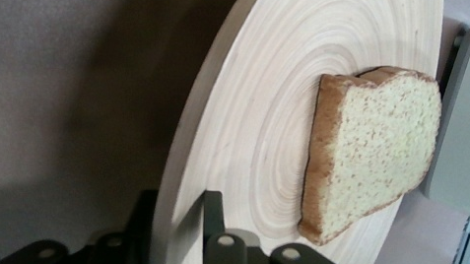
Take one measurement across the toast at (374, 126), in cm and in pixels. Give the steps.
Actual span ≈ 10.6 cm
Opposite edges: (360, 217), (384, 67)
Span in the image = √((384 − 360)² + (217 − 67)²) = 152 px
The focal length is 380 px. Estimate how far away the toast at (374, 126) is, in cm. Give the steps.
Depth = focal length × actual span / span in the image = 380 × 10.6 / 152 = 26.5 cm
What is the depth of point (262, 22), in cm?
15.5
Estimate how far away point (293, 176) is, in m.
0.23
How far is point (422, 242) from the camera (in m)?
0.67
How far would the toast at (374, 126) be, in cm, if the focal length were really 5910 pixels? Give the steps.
Depth = focal length × actual span / span in the image = 5910 × 10.6 / 152 = 412.1 cm
